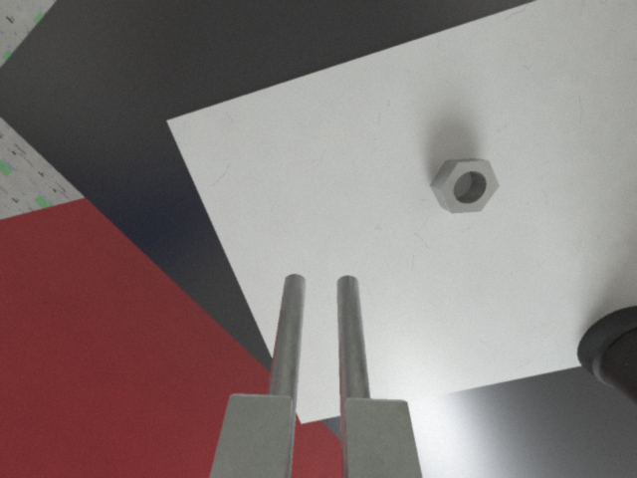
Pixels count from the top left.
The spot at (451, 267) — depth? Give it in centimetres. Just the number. 24.7
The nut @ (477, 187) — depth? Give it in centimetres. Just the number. 21.1
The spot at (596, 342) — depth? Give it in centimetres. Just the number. 26.4
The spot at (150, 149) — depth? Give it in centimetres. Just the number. 20.9
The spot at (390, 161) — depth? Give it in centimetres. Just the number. 21.3
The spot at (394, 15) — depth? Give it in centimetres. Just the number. 18.0
